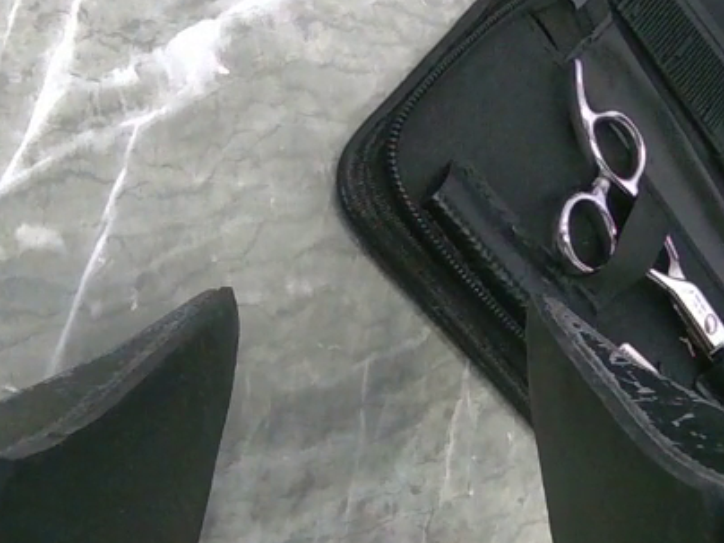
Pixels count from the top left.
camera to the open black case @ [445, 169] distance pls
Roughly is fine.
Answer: ~21cm
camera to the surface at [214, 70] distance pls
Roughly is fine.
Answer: ~18cm
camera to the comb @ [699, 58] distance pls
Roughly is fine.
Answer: ~25cm
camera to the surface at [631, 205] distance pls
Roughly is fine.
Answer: ~23cm
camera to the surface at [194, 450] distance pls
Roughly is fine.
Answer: ~12cm
